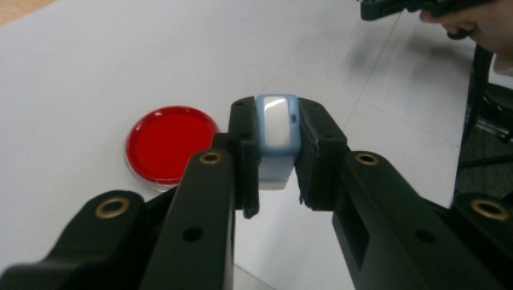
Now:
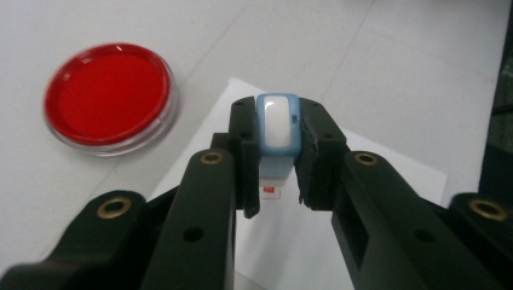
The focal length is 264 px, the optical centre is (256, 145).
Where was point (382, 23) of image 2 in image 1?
[374, 97]
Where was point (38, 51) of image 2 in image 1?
[112, 106]
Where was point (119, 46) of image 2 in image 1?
[176, 108]
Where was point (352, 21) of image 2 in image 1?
[352, 94]
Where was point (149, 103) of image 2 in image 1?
hidden
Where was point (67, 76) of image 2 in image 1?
[140, 128]
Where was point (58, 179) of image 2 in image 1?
hidden
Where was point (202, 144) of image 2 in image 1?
hidden
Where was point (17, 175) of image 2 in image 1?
hidden
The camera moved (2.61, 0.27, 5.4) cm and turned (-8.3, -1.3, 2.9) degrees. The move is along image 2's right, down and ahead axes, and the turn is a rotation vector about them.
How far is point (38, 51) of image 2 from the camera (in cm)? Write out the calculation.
Same point in image 1: (112, 106)
Lens distortion: small
Corrected for the turn = (112, 106) rotated by (8.3, 1.3, -2.9) degrees = (113, 74)
Disparity in x = 113 − 38 = 75 px
Pixels from centre = 113 − 256 = -143 px
Depth = (focal length × move right − pixels from centre × move ahead) / disparity = (264 × 2.61 − (-143) × 5.4) / 75 = (689.04 − (-772.2)) / 75 = 1461.24 / 75 = 19.5 cm
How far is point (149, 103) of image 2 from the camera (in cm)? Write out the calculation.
Same point in image 1: hidden, so can't triangulate
Estimated depth ≈ 16.2 cm
